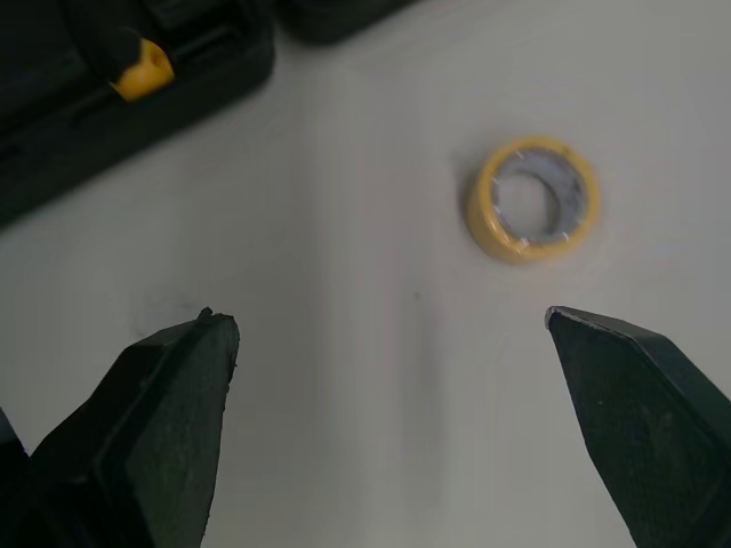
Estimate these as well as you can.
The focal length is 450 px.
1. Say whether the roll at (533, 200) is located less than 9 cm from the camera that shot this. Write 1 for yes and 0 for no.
0
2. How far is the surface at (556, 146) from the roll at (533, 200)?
2 cm
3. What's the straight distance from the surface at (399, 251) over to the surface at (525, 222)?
5 cm
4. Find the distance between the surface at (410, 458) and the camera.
16 cm
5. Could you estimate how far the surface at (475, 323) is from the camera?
17 cm
